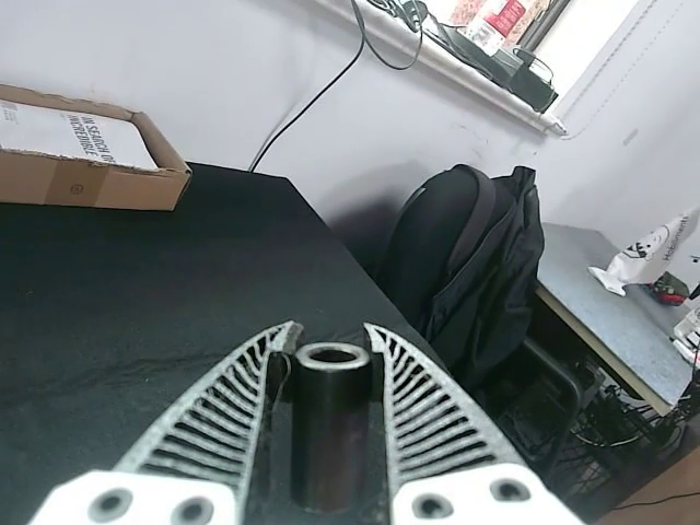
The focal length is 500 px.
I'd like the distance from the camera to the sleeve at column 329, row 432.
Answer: 11.8 centimeters
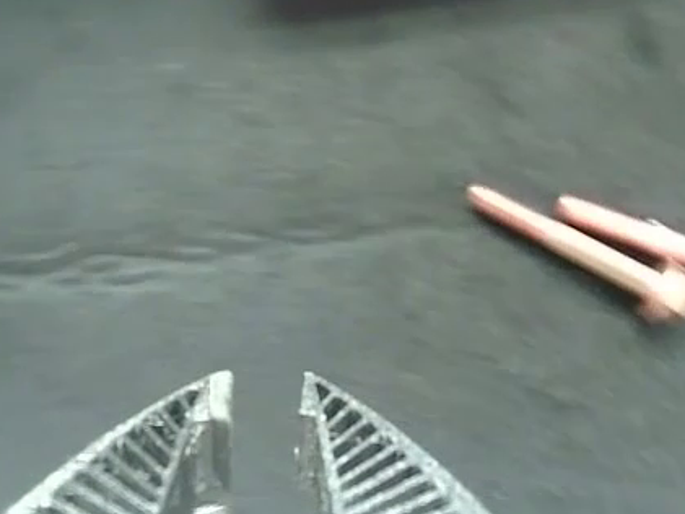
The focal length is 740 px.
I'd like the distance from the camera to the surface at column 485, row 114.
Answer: 25.7 centimeters
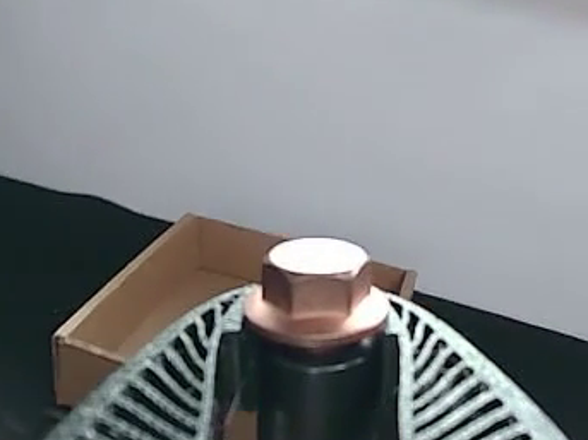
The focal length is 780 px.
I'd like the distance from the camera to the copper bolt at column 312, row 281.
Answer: 11.8 centimeters
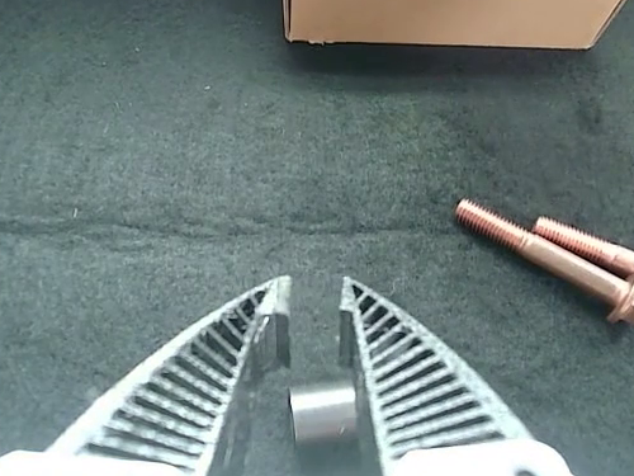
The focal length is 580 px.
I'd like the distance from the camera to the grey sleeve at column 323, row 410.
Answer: 16.4 centimeters
